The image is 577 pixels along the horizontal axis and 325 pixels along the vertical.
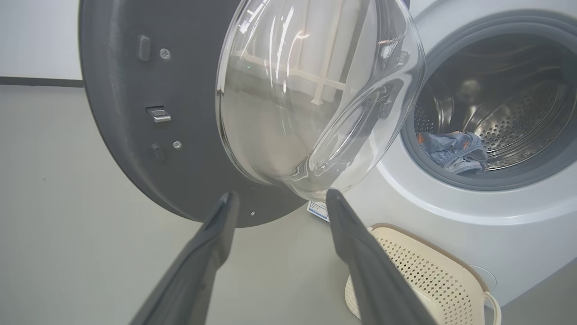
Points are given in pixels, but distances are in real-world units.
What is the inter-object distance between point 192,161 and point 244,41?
121 millimetres

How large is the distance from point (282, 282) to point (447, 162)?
478 millimetres

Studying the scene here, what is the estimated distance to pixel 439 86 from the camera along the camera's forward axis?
68.0 centimetres

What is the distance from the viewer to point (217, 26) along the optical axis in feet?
0.56

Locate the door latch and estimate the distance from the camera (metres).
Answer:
(158, 113), 0.174 metres

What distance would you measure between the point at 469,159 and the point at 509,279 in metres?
0.30

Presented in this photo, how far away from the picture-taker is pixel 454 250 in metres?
0.53

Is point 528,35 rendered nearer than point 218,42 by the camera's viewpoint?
No

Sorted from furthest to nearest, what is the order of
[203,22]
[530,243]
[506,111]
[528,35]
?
[506,111]
[530,243]
[528,35]
[203,22]

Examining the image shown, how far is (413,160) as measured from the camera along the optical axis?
0.51 m

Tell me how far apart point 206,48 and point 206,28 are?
14mm

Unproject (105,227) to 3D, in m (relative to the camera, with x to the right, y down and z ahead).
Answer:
(-0.476, 0.181, 0.560)

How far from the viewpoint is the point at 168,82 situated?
0.551 ft

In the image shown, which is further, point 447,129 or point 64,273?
point 447,129

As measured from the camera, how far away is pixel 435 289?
1.811 feet

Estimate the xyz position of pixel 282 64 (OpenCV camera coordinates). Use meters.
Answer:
(-0.004, -0.085, 0.201)

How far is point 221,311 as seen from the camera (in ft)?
1.51

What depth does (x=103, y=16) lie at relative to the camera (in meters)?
0.14
